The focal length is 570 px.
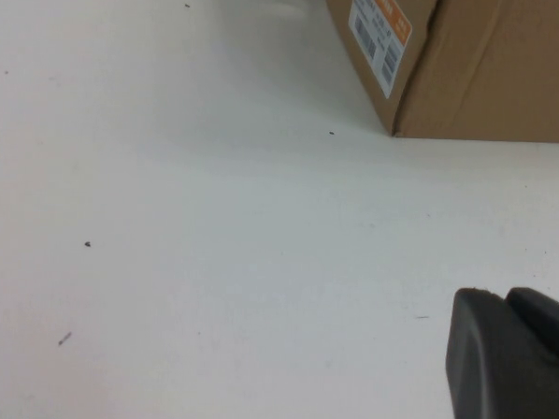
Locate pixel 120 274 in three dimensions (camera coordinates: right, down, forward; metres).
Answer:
(-0.071, 0.029, 0.252)

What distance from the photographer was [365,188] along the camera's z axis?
1.069ft

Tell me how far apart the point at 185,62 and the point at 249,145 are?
9.8 centimetres

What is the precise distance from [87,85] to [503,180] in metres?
0.264

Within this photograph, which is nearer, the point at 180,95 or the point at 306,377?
the point at 306,377

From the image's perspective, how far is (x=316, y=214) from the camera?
0.302m

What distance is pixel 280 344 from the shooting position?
0.239 meters

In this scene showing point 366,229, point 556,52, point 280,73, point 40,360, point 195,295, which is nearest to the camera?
point 40,360

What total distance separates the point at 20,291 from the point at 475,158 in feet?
0.904

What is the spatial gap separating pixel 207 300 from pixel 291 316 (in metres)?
0.038

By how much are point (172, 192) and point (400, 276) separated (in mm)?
124

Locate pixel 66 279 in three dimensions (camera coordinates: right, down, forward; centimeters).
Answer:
(-9.1, 3.0, 24.6)

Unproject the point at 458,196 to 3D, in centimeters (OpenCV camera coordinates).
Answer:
(10.5, -0.7, 33.5)

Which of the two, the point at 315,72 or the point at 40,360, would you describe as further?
the point at 315,72

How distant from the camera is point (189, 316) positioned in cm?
24.2

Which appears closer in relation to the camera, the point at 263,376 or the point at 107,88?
the point at 263,376

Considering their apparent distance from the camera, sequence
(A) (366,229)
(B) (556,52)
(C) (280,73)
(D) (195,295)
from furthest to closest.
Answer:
(C) (280,73) > (B) (556,52) > (A) (366,229) > (D) (195,295)

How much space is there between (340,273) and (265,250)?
0.039m

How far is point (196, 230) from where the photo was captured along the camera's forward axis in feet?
0.917

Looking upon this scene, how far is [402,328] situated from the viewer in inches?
10.07

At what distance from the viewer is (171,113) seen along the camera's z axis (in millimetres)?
348

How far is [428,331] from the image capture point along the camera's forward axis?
25.7 centimetres

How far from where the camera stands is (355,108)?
15.24 inches
